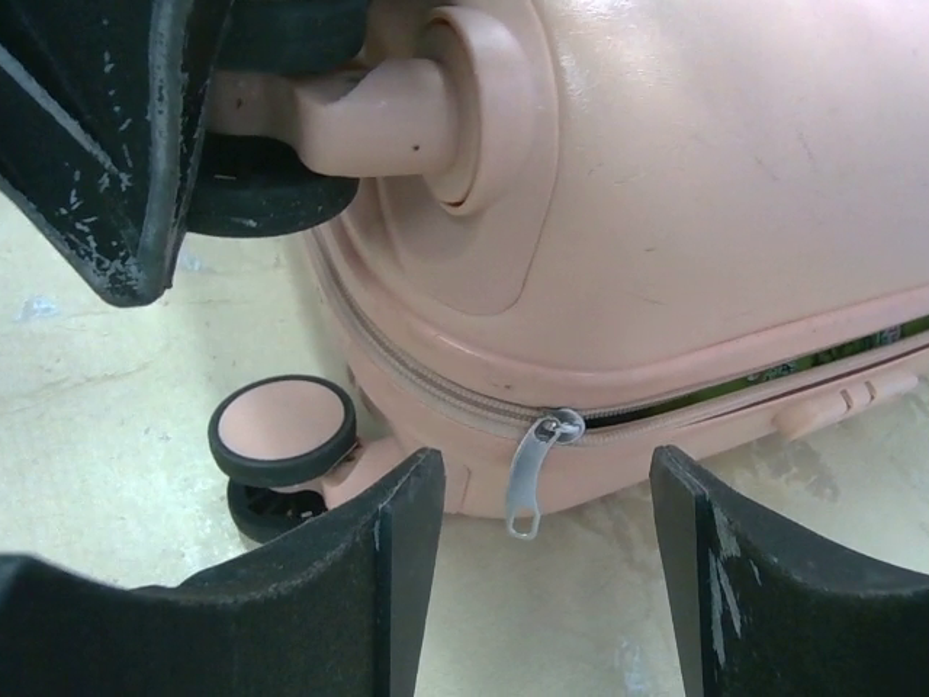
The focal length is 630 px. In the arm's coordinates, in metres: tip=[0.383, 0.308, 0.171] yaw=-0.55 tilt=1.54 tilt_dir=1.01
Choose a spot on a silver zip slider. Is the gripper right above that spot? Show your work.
Silver zip slider: pixel (559, 427)
Spot straight below the gripper: (457, 657)
Offset right in the picture ≈ 0.010 m
Offset up in the picture ≈ 0.032 m
Picture right, in the arm's axes = (cos(yaw), sin(yaw)) = (cos(-0.55), sin(-0.55)) = (0.853, -0.523)
Picture up, in the arm's axes = (-sin(yaw), cos(yaw)) = (0.523, 0.853)
Move = offset right * picture right + offset up * picture up = 0.010 * (0.853, -0.523) + 0.032 * (0.523, 0.853) = (0.025, 0.022) m
New position = tip + move = (0.383, 0.308) + (0.025, 0.022) = (0.408, 0.330) m
Length of the move = sqrt(0.025^2 + 0.022^2) = 0.033 m
Lined up (within 0.02 m)? 0.033 >= 0.02, so no
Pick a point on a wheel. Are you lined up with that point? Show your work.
Wheel: pixel (280, 429)
Spot straight below the gripper: (457, 657)
Offset right in the picture ≈ -0.082 m
Offset up in the picture ≈ 0.061 m
Picture right, in the arm's axes = (cos(yaw), sin(yaw)) = (cos(-0.55), sin(-0.55)) = (0.853, -0.523)
Picture up, in the arm's axes = (-sin(yaw), cos(yaw)) = (0.523, 0.853)
Move = offset right * picture right + offset up * picture up = -0.082 * (0.853, -0.523) + 0.061 * (0.523, 0.853) = (-0.038, 0.095) m
New position = tip + move = (0.383, 0.308) + (-0.038, 0.095) = (0.345, 0.403) m
Length of the move = sqrt((-0.038)^2 + 0.095^2) = 0.102 m
Lined up (within 0.02 m)? 0.102 >= 0.02, so no
